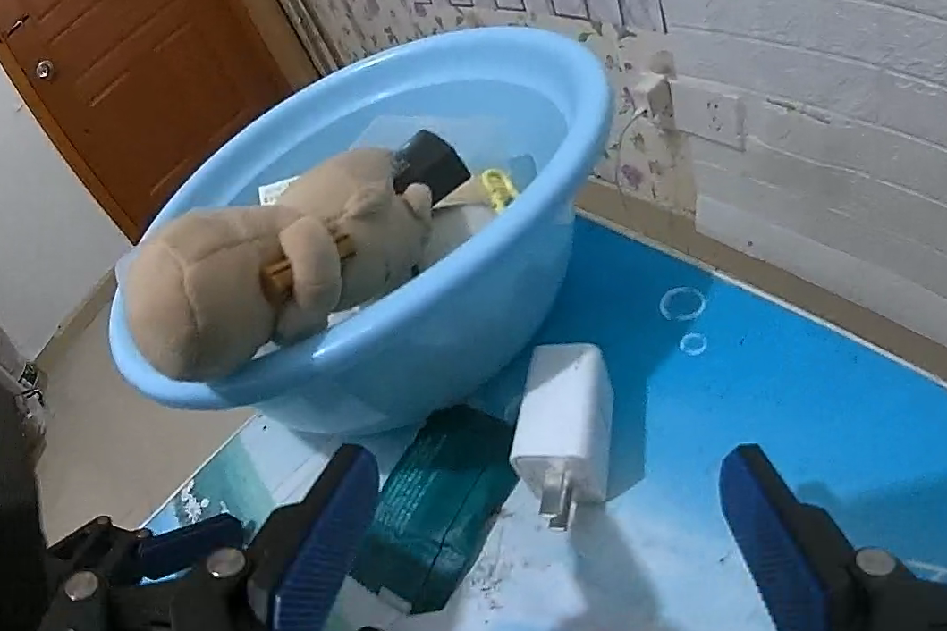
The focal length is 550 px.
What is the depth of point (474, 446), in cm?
20.7
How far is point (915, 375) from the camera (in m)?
0.179
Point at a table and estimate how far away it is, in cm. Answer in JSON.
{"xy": [870, 416], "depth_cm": 17.7}
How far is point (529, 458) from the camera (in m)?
0.163
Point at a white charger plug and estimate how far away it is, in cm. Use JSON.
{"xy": [566, 424], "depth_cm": 16.7}
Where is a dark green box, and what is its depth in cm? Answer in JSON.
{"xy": [441, 496], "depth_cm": 19.5}
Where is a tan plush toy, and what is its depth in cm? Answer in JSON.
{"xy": [262, 264], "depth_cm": 12.6}
